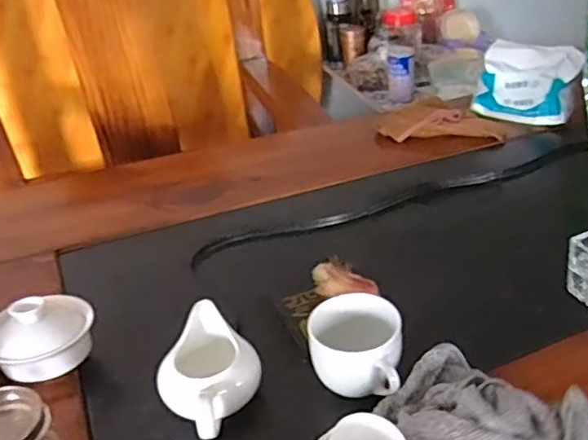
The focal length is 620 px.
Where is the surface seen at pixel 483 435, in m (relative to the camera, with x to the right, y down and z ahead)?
(0.135, 0.155, 0.415)

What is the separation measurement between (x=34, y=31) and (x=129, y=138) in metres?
0.337

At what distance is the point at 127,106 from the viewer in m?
1.528

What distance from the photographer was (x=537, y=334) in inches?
23.23

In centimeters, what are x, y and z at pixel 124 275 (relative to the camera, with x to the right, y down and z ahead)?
(-17.9, 6.3, 71.9)

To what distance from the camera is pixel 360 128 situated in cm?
99.5

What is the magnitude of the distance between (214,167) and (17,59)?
0.943 m

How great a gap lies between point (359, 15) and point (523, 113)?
91.0 cm

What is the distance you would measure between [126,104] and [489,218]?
3.390 ft

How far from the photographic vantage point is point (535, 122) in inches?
37.39

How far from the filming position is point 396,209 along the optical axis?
2.607 feet

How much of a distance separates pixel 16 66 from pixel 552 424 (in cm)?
156.1

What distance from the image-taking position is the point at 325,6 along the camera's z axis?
175.5cm

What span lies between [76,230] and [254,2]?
882 millimetres

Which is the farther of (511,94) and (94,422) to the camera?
(511,94)

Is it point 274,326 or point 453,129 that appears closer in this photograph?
point 274,326

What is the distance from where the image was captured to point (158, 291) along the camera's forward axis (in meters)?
0.684

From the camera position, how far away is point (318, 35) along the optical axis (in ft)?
5.779

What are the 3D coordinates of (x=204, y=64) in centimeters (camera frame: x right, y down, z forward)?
(-21.8, -39.8, 172.0)

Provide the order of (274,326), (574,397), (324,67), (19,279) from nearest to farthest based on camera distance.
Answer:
(574,397)
(274,326)
(19,279)
(324,67)

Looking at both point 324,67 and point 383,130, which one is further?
point 324,67

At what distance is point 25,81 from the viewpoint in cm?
166.4

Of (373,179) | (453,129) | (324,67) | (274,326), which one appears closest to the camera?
(274,326)
